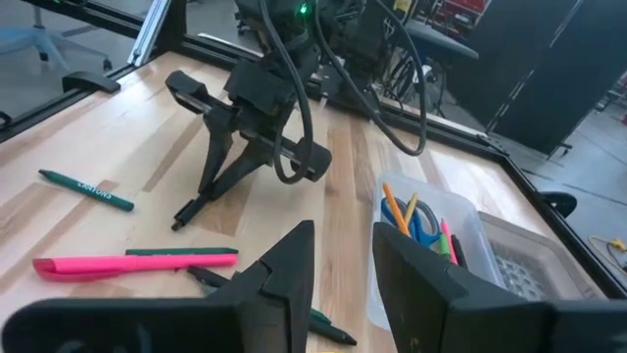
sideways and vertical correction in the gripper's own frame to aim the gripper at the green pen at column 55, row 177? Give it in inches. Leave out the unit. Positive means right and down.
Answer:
[-9.5, 1.6]
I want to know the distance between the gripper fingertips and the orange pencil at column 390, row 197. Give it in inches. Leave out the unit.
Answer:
11.1
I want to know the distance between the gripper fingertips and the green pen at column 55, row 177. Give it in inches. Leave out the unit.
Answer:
11.6
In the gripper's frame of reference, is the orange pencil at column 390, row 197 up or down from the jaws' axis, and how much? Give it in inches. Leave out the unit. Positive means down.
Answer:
3.9
